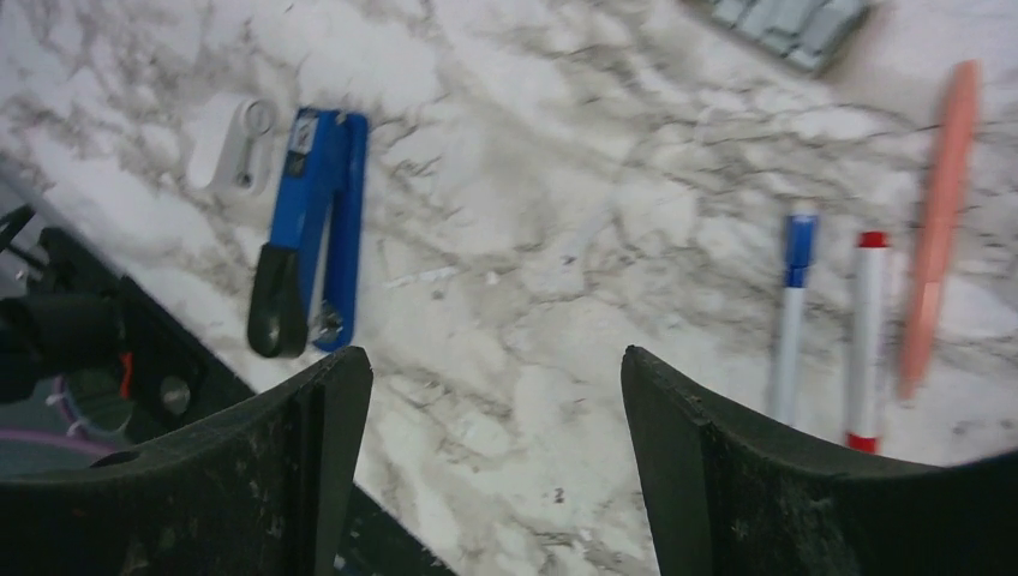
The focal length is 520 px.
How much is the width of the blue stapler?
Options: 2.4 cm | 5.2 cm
5.2 cm

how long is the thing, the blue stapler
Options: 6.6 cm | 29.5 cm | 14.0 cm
14.0 cm

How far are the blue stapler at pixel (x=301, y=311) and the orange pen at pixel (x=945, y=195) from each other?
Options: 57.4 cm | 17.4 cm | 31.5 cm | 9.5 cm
31.5 cm

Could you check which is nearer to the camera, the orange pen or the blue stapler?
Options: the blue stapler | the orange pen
the orange pen

